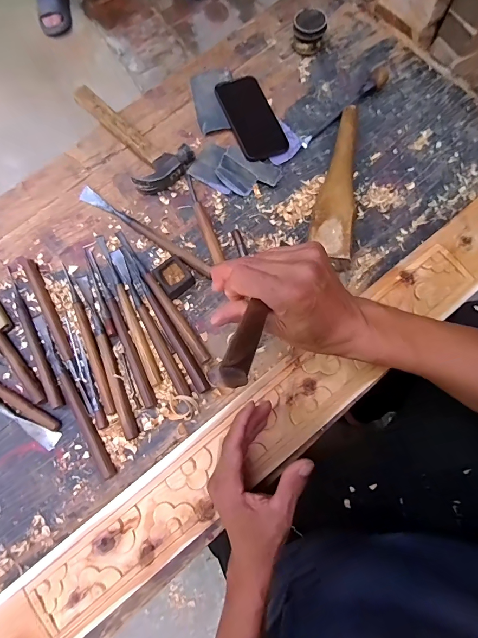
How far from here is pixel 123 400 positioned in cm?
46.5

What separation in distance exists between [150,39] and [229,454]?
1.52 m

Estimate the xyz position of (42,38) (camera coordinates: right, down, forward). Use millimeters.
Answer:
(-753, -1073, 1287)

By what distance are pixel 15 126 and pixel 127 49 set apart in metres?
0.50

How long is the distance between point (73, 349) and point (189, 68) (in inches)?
20.71

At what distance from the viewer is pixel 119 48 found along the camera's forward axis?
1.24 meters

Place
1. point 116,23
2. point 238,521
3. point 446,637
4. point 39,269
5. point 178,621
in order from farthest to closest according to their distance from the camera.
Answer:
point 116,23 → point 178,621 → point 39,269 → point 238,521 → point 446,637

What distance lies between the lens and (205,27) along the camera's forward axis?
1.26 m

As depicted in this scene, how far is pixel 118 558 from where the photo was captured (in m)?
0.41

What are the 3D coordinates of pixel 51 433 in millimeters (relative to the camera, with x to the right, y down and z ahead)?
(-262, 160, 469)

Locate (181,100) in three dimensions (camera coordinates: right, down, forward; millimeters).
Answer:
(-102, -387, 594)

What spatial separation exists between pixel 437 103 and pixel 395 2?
75.6 centimetres

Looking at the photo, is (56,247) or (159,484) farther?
(56,247)

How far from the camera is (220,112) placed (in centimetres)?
57.3

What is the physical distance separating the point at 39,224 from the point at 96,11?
4.245ft

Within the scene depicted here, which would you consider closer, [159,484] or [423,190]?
[159,484]

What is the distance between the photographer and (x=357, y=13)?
2.032 ft

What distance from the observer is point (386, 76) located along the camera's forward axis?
561 millimetres

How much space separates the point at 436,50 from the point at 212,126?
881 millimetres

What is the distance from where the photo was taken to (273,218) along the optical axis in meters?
0.53

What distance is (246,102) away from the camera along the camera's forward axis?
1.885ft

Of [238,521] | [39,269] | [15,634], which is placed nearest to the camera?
[238,521]

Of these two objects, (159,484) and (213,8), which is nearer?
(159,484)
